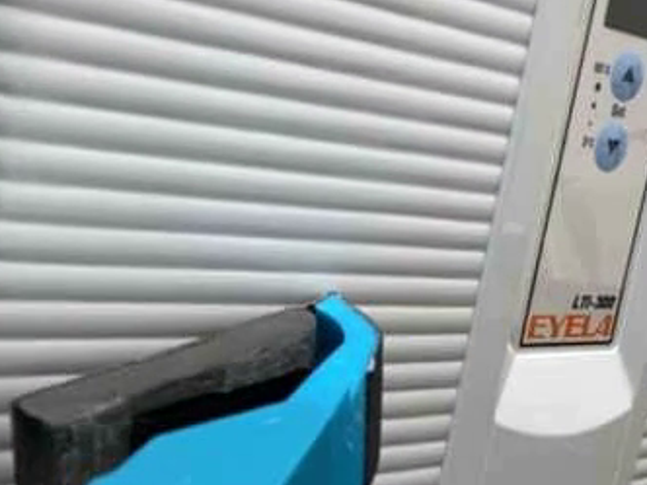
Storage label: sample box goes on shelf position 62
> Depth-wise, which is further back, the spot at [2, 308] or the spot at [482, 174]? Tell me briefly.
I'd go with the spot at [482, 174].
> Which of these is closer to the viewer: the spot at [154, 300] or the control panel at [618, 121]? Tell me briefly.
The spot at [154, 300] is the nearer one.
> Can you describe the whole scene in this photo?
A pale, ridged surface with horizontal slats fills most of the background. On the right is part of a light-colored appliance with a panel carrying buttons and orange brand lettering. A bright blue gripper part with a dark pad reaches in from the bottom.
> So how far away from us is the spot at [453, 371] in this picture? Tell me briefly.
Roughly 21.8 centimeters from the viewpoint.
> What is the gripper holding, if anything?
Nothing visible
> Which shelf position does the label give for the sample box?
Position 62
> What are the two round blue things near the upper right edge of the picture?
Arrow buttons
